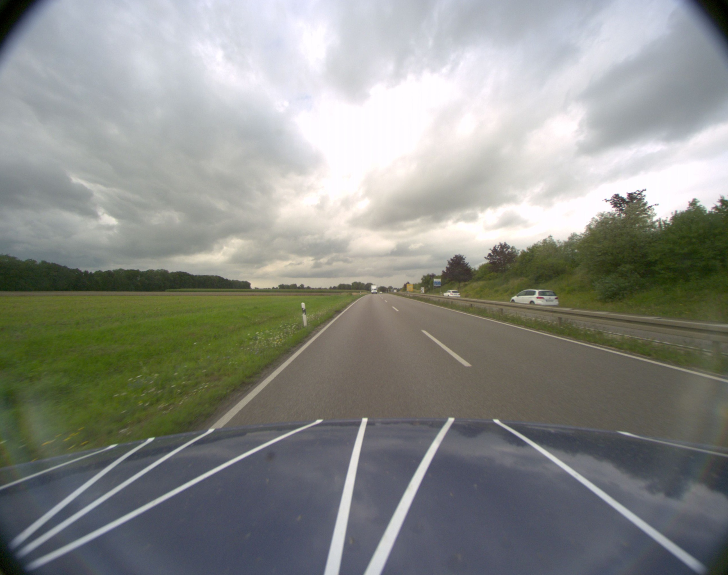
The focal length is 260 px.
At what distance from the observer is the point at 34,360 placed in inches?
207

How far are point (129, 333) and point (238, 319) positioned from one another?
473 cm

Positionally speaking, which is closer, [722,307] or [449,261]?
[722,307]

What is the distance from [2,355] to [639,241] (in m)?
33.8

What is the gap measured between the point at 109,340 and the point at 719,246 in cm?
3209

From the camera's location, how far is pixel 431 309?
61.5 ft

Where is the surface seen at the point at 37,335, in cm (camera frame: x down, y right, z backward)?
(126, -918, -716)

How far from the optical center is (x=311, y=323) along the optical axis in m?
11.6

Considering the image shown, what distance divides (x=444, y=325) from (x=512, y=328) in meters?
2.51

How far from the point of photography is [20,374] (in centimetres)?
462

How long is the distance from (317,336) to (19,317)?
13480 mm

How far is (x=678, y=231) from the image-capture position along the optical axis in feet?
62.6

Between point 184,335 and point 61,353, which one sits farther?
point 184,335

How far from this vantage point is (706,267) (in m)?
17.9

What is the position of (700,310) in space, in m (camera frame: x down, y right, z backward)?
(1.21, 20.45, -15.59)

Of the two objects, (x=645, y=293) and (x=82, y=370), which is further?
(x=645, y=293)

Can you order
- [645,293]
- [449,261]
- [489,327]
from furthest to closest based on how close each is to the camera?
[449,261]
[645,293]
[489,327]

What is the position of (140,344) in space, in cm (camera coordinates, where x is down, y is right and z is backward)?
(149, -619, -704)

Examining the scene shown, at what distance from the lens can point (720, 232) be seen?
17.2 meters

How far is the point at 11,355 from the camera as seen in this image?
17.1 feet

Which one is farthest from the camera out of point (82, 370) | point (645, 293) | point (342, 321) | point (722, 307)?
point (645, 293)

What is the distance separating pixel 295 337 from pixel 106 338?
497 centimetres

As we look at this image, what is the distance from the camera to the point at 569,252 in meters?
33.8
